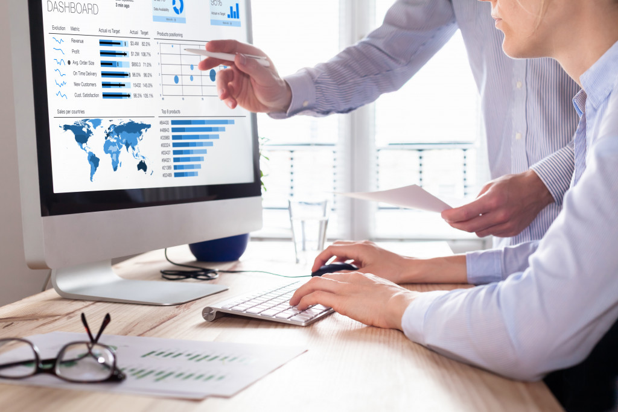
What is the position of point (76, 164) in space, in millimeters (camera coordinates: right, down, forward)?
(-411, -73, 905)

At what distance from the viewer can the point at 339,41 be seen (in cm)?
299

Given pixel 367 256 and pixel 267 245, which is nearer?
pixel 367 256

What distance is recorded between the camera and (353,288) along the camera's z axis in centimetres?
78

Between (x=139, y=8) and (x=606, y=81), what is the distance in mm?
839

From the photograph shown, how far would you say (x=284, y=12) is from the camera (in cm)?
302

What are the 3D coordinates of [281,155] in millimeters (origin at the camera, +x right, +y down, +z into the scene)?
(-169, -308, 3141)

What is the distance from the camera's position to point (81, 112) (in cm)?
91

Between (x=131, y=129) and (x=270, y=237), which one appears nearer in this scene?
(x=131, y=129)

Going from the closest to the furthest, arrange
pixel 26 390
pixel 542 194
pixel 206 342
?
pixel 26 390, pixel 206 342, pixel 542 194

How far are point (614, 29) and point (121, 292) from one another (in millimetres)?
1004

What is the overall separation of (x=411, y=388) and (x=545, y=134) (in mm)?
1029

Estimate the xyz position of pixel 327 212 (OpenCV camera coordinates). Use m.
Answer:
(0.05, 0.02, 1.38)

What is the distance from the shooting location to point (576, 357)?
0.57m

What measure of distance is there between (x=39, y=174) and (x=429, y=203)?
0.70 metres

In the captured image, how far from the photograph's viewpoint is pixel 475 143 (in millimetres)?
3014

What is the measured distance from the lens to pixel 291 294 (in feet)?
2.98

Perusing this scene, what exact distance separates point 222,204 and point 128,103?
0.32 metres

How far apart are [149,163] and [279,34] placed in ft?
7.22

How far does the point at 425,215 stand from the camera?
3.07 m

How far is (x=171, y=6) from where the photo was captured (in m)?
1.06

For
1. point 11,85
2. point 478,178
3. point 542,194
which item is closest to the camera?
point 542,194

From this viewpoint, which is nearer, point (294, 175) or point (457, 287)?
point (457, 287)
